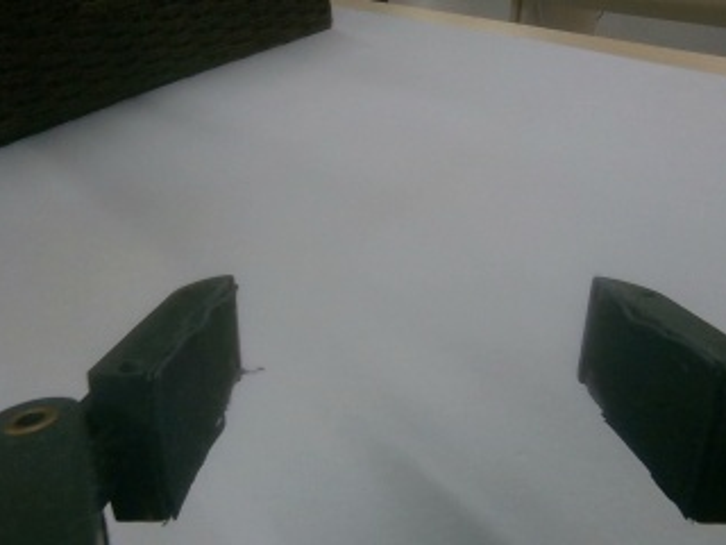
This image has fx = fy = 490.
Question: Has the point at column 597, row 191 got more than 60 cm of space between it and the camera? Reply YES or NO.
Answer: NO.

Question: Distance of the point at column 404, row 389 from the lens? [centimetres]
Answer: The point at column 404, row 389 is at a depth of 17.5 cm.

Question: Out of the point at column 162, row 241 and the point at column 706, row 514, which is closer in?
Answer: Depth-wise, of the point at column 162, row 241 and the point at column 706, row 514, the nearer is the point at column 706, row 514.

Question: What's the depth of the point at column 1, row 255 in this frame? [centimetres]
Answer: In this image, the depth of the point at column 1, row 255 is roughly 26.0 cm.

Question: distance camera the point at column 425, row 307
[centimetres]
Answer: The distance from the camera to the point at column 425, row 307 is 20.4 cm.

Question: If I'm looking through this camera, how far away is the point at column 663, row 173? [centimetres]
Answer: The distance from the camera to the point at column 663, row 173 comes out to 25.8 cm.

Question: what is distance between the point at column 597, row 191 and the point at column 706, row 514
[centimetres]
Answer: The distance from the point at column 597, row 191 to the point at column 706, row 514 is 20.9 cm.

